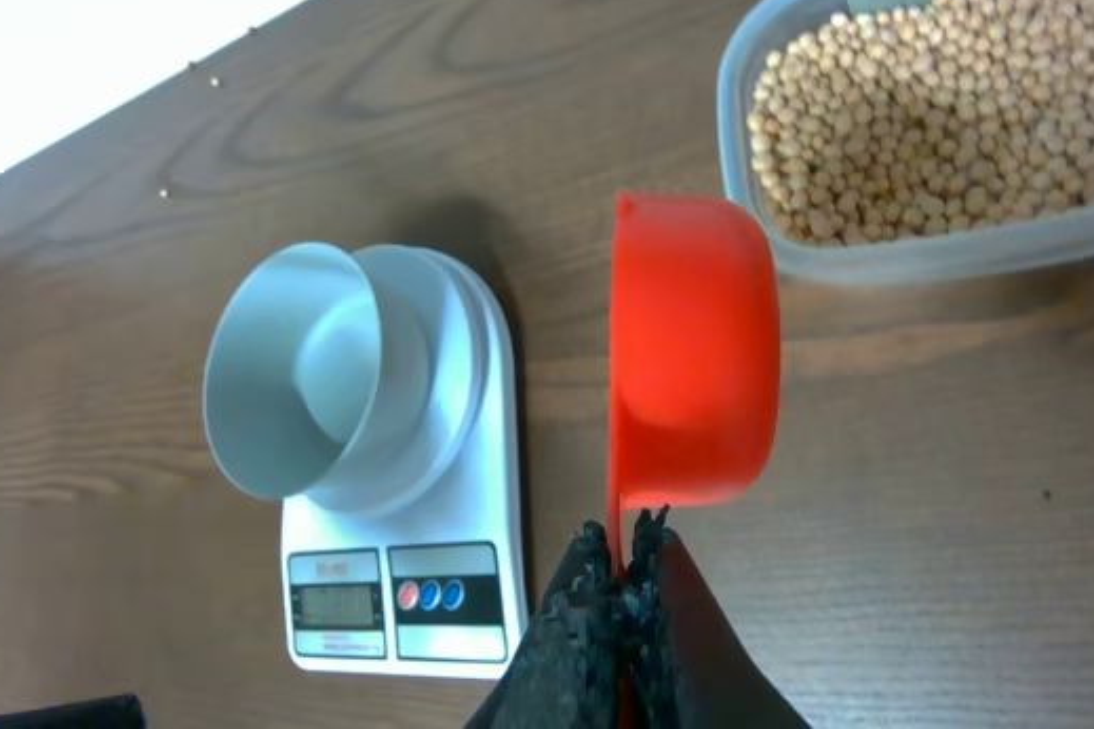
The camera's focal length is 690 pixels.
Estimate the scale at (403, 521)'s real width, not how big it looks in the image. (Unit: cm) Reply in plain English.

The scale at (403, 521) has a width of 13.6 cm.

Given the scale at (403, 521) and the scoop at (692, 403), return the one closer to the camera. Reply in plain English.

Out of the scale at (403, 521) and the scoop at (692, 403), closest to the camera is the scoop.

